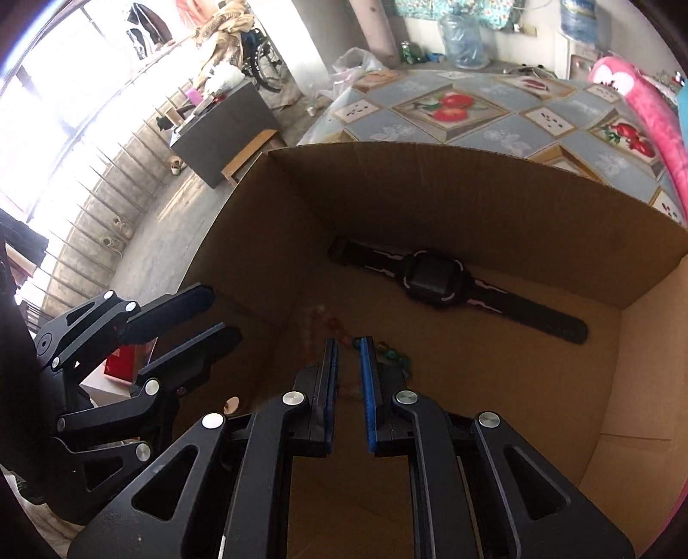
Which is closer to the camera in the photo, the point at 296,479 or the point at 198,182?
the point at 296,479

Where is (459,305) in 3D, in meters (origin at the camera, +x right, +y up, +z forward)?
(0.081, -0.017, 0.187)

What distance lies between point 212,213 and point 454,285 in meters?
1.376

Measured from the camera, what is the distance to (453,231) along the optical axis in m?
0.170

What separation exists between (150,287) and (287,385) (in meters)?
1.469

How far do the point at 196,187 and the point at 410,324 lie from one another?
179.6 centimetres

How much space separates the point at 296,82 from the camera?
1444 millimetres

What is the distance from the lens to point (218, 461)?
0.052m

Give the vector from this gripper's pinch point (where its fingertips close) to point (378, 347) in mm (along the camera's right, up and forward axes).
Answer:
(19, -11, 65)

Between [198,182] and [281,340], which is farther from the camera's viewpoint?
[198,182]

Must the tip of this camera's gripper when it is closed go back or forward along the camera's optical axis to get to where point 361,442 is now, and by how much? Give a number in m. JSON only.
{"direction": "forward", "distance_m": 0.039}

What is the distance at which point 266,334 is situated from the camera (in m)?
0.210

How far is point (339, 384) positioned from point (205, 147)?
4.694 ft

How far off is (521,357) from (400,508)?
14.1 centimetres

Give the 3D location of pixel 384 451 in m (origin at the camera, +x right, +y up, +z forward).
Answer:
(0.010, -0.049, 0.066)

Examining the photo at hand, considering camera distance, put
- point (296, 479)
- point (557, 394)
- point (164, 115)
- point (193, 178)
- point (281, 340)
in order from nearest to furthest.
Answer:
point (557, 394)
point (296, 479)
point (281, 340)
point (164, 115)
point (193, 178)

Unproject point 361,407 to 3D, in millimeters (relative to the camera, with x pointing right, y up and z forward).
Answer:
(7, -92, 180)

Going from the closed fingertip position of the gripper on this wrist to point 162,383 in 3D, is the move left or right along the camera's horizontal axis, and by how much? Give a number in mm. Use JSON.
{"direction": "left", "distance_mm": 79}

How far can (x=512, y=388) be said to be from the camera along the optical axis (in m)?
0.149

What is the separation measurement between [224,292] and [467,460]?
16.7 centimetres

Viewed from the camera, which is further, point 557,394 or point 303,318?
point 303,318

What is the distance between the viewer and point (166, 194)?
1.683 meters

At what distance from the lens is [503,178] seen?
113mm

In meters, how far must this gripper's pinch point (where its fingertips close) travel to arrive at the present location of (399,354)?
0.069

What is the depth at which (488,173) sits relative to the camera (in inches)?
4.56

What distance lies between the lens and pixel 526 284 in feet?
0.569

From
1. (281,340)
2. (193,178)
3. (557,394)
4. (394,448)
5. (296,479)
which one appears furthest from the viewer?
(193,178)
